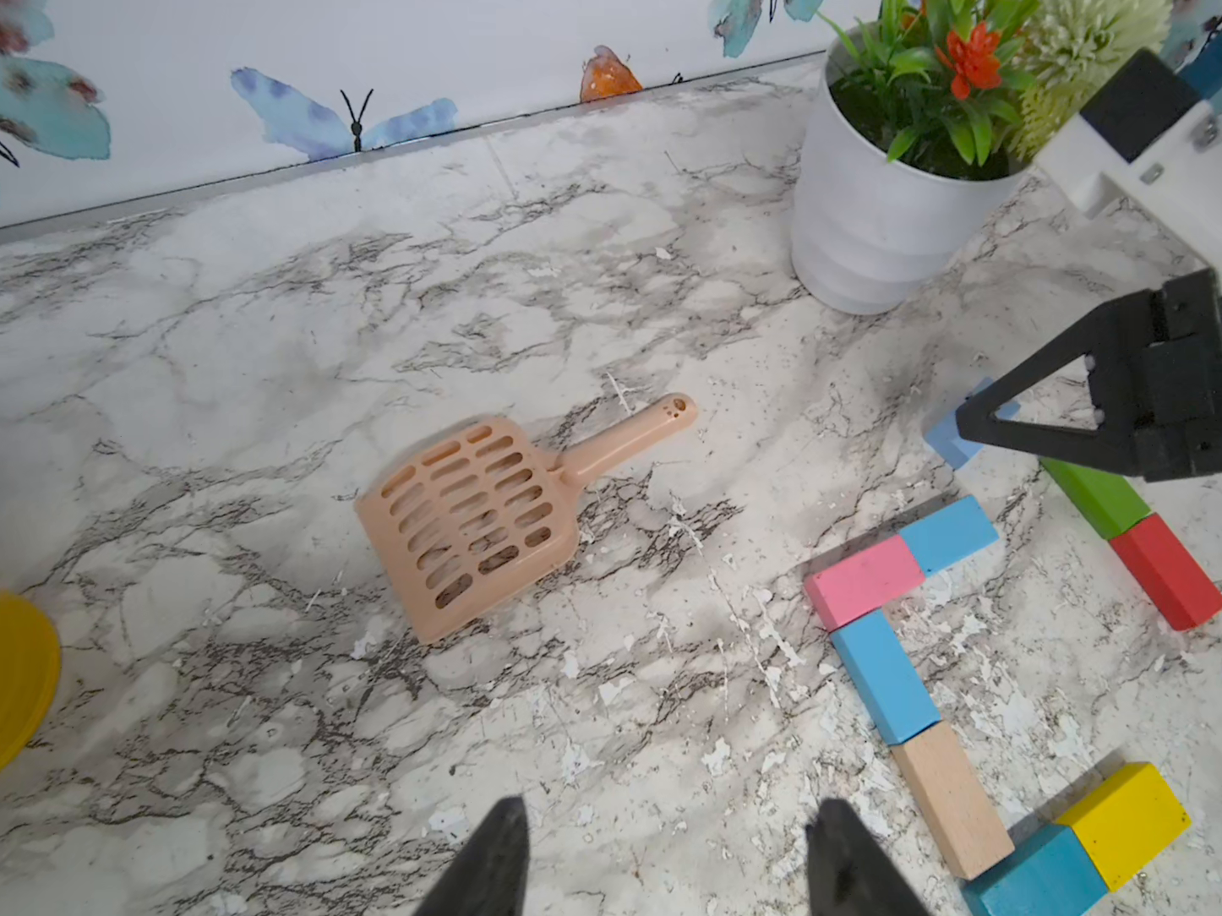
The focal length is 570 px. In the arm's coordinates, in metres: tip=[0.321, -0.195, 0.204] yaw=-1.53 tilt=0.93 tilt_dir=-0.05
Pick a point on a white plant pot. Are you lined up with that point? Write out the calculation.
White plant pot: at (875, 219)
Going straight down, the gripper lands at: (612, 806)
Gap right in the picture ≈ 0.137 m
Gap up in the picture ≈ 0.289 m
Picture right, in the arm's axes = (cos(yaw), sin(yaw)) = (cos(-1.53), sin(-1.53)) = (0.041, -0.999)
Picture up, in the arm's axes = (-sin(yaw), cos(yaw)) = (0.999, 0.041)
Move = gap right × picture right + gap up × picture up = 0.137 × (0.041, -0.999) + 0.289 × (0.999, 0.041) = (0.294, -0.125) m
Target = tip + move = (0.321, -0.195) + (0.294, -0.125) = (0.615, -0.320) m
Length of the move = √(0.294² + (-0.125)²) = 0.319 m
Lined up (within 0.02 m)? 0.319 ≥ 0.02, so no
